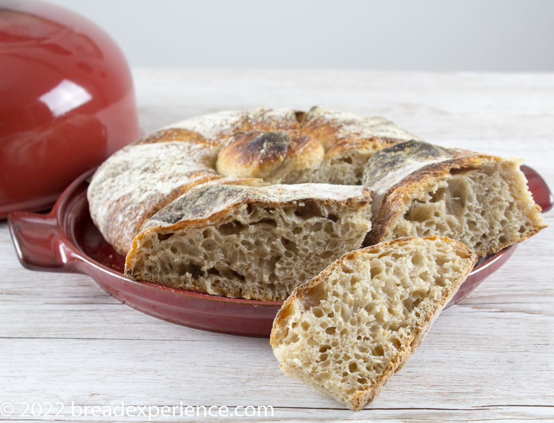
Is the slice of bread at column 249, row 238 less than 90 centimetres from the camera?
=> yes
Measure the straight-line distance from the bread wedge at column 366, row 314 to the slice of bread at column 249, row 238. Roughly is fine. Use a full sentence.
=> Between the bread wedge at column 366, row 314 and the slice of bread at column 249, row 238, the distance is 0.09 metres.
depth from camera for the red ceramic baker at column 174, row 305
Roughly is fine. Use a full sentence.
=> Measured from the camera, the red ceramic baker at column 174, row 305 is 0.46 metres away.
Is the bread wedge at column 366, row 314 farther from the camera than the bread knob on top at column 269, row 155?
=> no
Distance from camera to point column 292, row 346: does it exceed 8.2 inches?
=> yes
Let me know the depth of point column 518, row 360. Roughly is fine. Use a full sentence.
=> Along the camera's viewing axis, point column 518, row 360 is 0.47 metres out.
